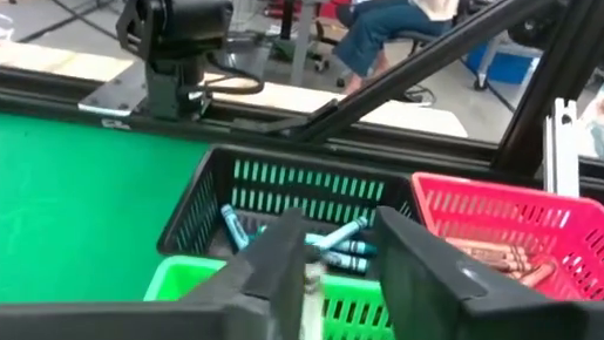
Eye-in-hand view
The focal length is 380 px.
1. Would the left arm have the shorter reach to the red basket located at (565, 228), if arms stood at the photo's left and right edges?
No
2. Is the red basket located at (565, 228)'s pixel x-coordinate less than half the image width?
No
